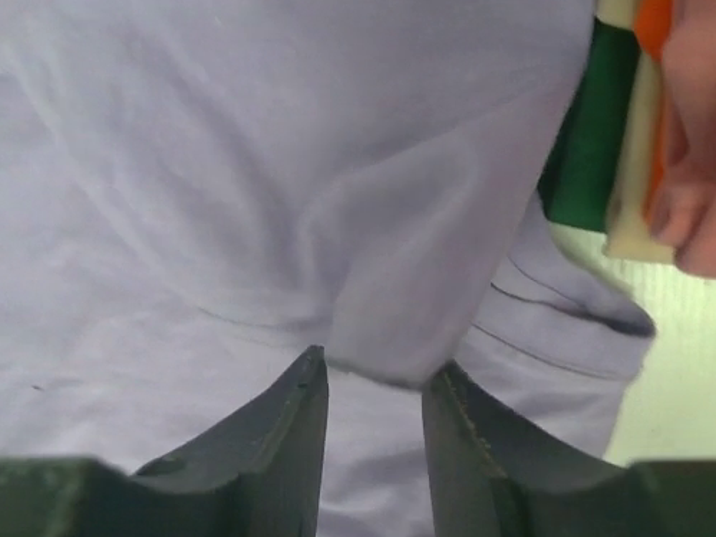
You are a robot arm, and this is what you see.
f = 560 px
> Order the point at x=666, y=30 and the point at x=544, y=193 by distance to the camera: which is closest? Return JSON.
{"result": "point at x=666, y=30"}
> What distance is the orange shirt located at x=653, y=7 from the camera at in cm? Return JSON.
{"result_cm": 12.7}
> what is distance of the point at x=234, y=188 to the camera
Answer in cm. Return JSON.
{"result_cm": 20.1}
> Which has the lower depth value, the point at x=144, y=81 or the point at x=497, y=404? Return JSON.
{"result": "point at x=497, y=404"}
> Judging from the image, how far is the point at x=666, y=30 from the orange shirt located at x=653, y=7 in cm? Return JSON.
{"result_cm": 0.6}
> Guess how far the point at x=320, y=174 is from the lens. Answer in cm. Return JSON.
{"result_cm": 19.0}
